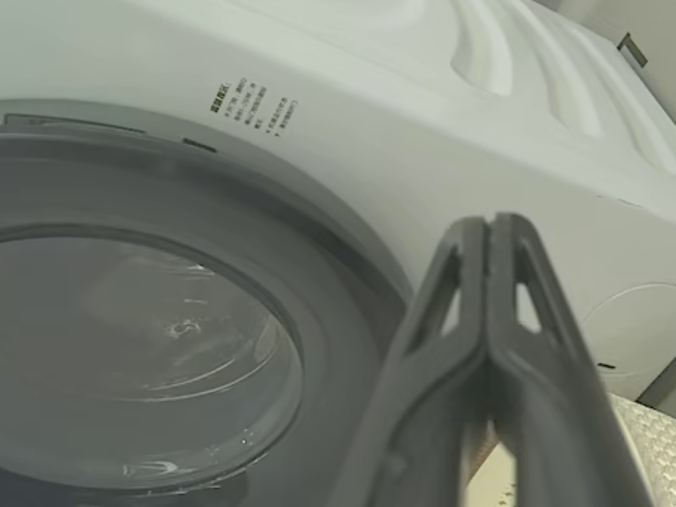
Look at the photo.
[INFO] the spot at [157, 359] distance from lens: 67.3 cm
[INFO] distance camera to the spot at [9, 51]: 42.4 cm
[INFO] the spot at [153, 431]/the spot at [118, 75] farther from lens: The spot at [153, 431]
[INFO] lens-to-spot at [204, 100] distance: 44.3 cm
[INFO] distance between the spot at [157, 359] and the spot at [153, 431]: 7.5 cm
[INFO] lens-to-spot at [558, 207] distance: 49.6 cm
